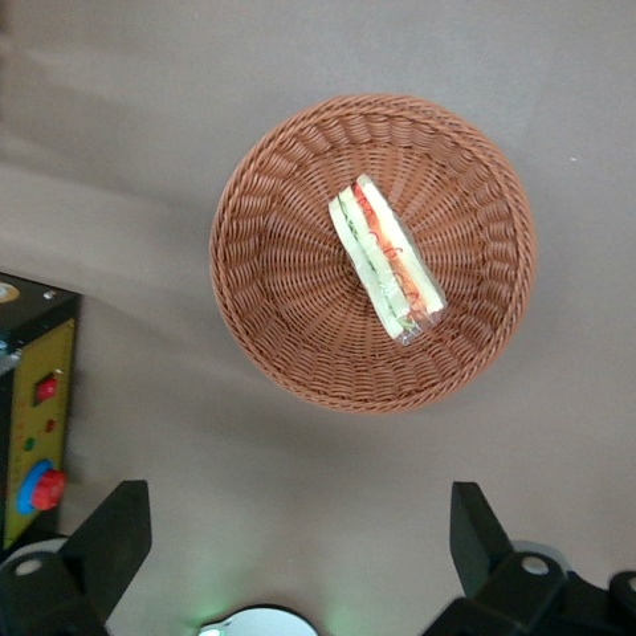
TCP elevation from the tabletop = 37.8 cm
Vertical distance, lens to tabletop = 51.6 cm
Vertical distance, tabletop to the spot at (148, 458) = 0.0 cm
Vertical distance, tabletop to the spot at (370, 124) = 3.7 cm
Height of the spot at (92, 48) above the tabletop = 0.0 cm
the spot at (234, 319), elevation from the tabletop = 5.5 cm
